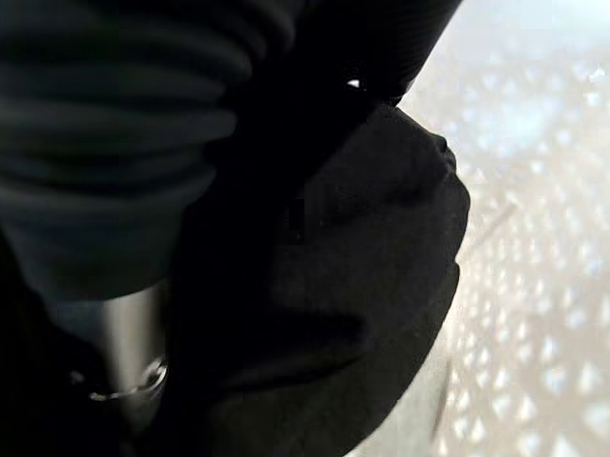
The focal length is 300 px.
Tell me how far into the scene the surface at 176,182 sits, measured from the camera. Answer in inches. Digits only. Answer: 2.1
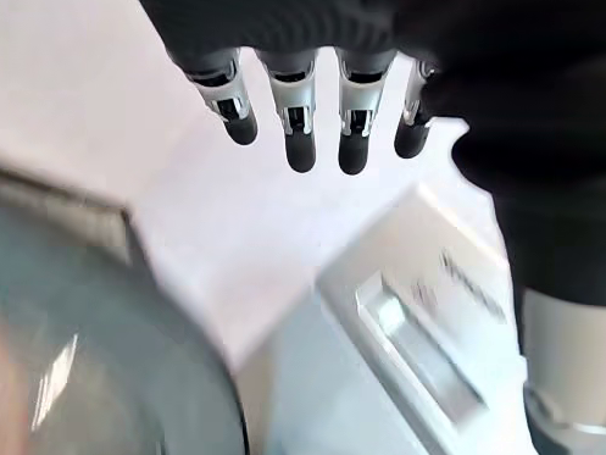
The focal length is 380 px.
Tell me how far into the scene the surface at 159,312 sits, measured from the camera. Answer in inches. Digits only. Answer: 8.1
